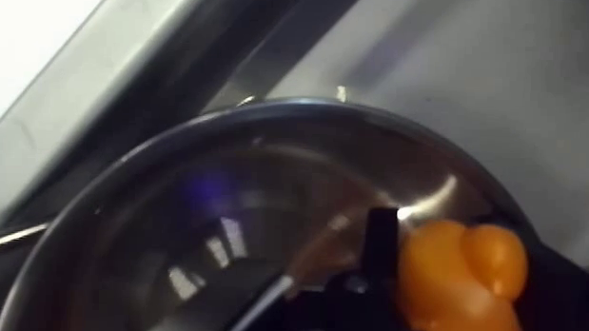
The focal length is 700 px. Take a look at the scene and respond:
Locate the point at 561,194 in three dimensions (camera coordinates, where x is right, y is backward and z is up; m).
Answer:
(0.075, -0.192, -0.008)

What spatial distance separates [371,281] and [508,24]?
9.4 cm

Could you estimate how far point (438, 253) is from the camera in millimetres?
137

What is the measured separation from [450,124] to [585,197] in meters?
0.04

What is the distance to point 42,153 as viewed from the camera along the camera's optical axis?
0.495 ft

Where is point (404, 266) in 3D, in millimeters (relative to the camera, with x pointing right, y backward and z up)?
(22, -138, -20)

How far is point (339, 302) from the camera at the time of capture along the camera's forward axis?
0.11 meters

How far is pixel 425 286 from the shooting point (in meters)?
0.13

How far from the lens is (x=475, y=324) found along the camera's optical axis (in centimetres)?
12.9

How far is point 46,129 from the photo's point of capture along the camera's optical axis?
0.491 feet

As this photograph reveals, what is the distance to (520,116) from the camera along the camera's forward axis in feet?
0.62

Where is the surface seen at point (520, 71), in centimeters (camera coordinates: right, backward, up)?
(6.1, -18.6, 2.5)

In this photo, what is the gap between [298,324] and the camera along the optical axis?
118 millimetres

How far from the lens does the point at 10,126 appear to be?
5.95 inches
